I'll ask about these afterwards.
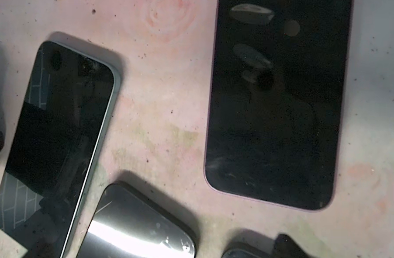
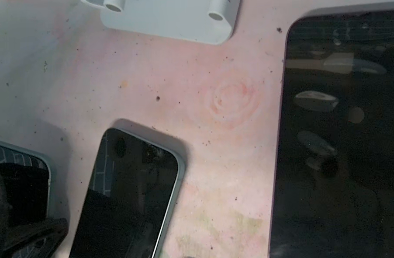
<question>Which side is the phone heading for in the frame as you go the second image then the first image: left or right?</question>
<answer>Left.</answer>
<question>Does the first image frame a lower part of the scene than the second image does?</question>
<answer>Yes.</answer>
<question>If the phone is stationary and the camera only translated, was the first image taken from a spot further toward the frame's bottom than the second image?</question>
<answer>Yes.</answer>
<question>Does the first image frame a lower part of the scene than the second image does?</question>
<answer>Yes.</answer>
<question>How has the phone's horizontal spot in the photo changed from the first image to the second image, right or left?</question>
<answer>Right.</answer>
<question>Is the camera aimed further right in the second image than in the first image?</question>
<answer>No.</answer>
